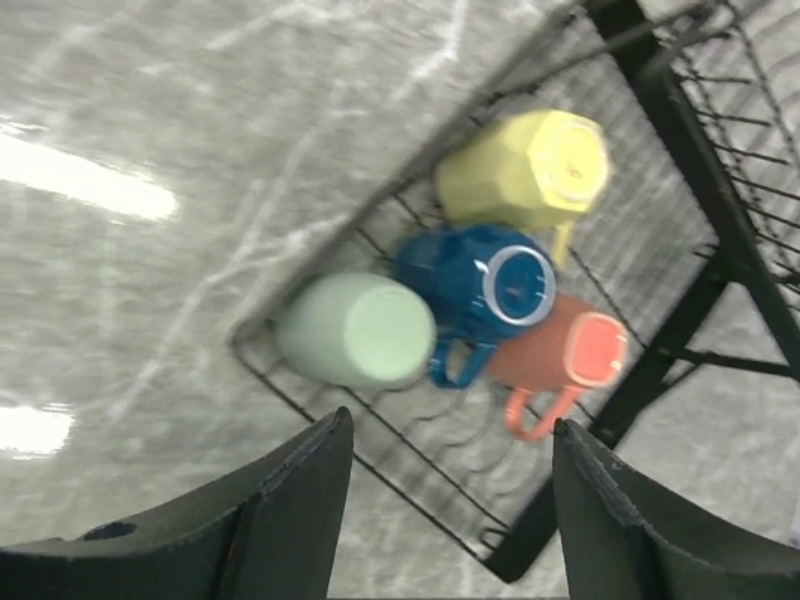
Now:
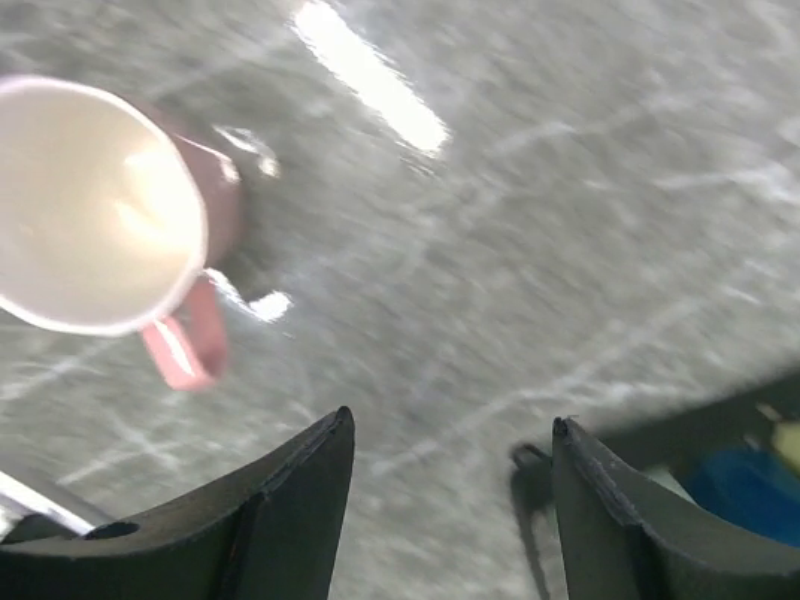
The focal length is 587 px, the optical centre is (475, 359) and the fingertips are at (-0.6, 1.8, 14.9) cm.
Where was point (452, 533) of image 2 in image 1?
[229, 435]
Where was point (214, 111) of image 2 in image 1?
out of view
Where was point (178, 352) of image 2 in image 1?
out of view
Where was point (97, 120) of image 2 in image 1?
out of view
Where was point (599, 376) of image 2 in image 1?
[269, 234]
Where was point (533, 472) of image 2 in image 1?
[256, 343]
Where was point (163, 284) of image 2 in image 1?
out of view
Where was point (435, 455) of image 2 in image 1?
[164, 373]
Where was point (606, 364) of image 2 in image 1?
[267, 221]
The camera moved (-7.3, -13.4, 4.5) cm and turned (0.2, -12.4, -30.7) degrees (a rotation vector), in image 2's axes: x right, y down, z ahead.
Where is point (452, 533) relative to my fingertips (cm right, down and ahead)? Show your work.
Match in image 1: (229, 435)
Lens distortion: small
Without the rotation = (229, 435) rotated by (-0.2, 12.4, 30.7) degrees = (358, 336)
Parallax in y = 336 - 533 = -197 px
Pixels from centre = 336 - 359 = -23 px
Depth = (focal length * move down - pixels from centre * move ahead) / parallax = (587 * (-13.4) - (-23) * 4.5) / (-197) = (-7865.8 - (-103.5)) / (-197) = -7762.3 / (-197) = 39.4 cm
Right of the camera = (x - centre x) * depth / focal length = (452 - 475) * 39.4 / 587 = -1.5 cm
Down from the camera = (y - centre y) * depth / focal length = (533 - 359) * 39.4 / 587 = 11.7 cm
Offset = (right, down, depth) - fingertips = (-1.5, 11.7, 39.4) - (-0.6, 1.8, 14.9) = (-0.9, 9.9, 24.5) cm
Between the fingers? no
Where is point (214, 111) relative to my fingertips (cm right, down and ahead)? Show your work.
Match in image 1: out of view, so can't triangulate
Depth by eye: about 28.9 cm
Right of the camera: about -13.0 cm
Down from the camera: about -12.4 cm
Offset = (right, down, depth) - fingertips = (-13.0, -12.4, 28.9) - (-0.6, 1.8, 14.9) = (-12.4, -14.2, 14.0) cm
Between the fingers? no
